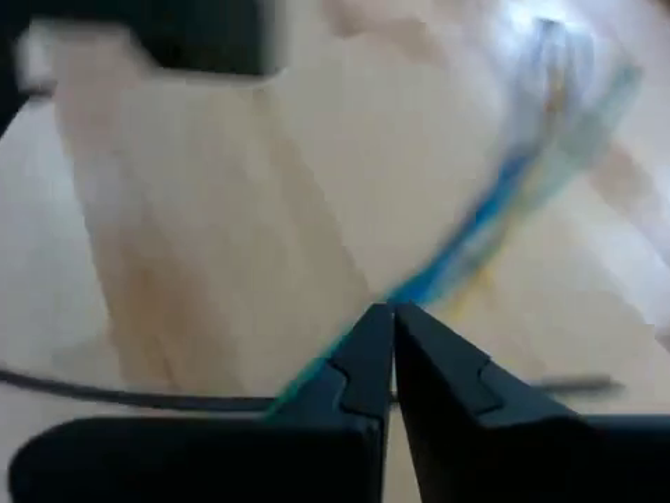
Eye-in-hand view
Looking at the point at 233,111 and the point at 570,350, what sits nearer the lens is the point at 570,350.
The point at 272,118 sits 21.1 cm from the camera.
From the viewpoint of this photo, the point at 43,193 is 19.4 cm away.
